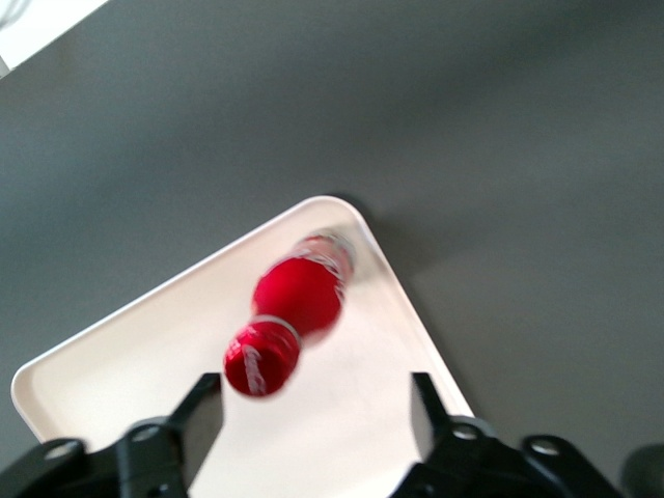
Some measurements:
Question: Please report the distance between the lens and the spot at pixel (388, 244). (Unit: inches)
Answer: 12.7 in

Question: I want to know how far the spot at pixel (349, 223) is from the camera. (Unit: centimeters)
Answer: 32.1 cm

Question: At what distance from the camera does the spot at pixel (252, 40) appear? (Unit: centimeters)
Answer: 30.6 cm

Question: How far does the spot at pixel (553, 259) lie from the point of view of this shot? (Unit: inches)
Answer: 12.3 in

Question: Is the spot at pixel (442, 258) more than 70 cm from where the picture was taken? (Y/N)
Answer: N

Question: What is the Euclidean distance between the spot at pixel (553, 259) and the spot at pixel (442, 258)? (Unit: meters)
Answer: 0.086 m

